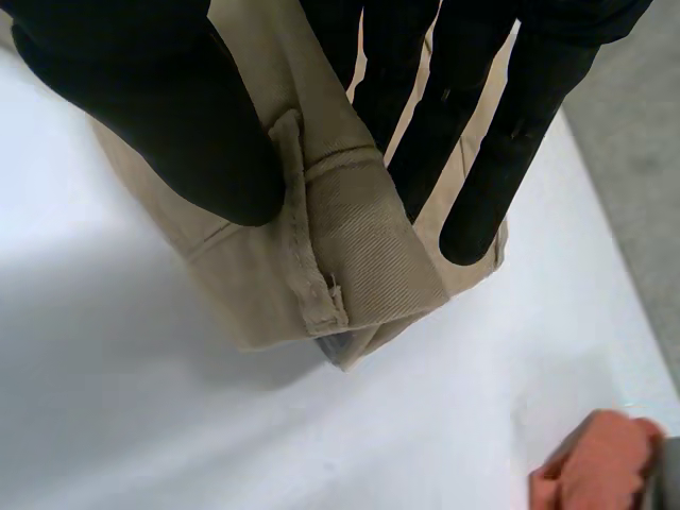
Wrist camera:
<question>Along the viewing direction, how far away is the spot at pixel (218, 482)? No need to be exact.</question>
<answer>0.21 metres</answer>
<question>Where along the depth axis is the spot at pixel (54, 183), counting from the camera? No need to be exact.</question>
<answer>0.21 metres</answer>
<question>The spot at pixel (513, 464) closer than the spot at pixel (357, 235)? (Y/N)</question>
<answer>N</answer>
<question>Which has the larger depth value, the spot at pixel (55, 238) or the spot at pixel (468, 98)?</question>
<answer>The spot at pixel (55, 238)</answer>
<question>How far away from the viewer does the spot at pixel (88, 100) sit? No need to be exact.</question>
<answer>0.07 metres</answer>
